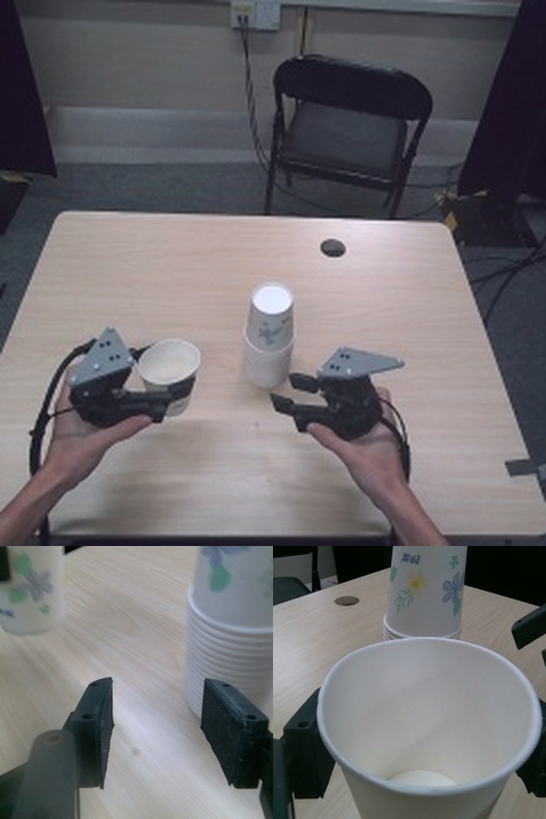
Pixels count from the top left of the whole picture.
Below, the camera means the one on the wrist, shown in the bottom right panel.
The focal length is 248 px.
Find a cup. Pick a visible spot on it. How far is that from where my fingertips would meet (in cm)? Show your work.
Where the fingertips would meet: pixel (415, 698), depth ≈ 11.4 cm
Cup: pixel (425, 711), depth ≈ 10.8 cm
Ahead = object depth - fingertip depth = 10.8 - 11.4 = -0.6 cm
Right of the fingertips ≈ 0.4 cm
Down from the fingertips ≈ 0.5 cm
Total distance = √(ahead² + right² + down²) = √((-0.6)² + 0.4² + 0.5²) = 0.9 cm
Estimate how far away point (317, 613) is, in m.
0.454
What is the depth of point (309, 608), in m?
0.470
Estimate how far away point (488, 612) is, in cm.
47.8
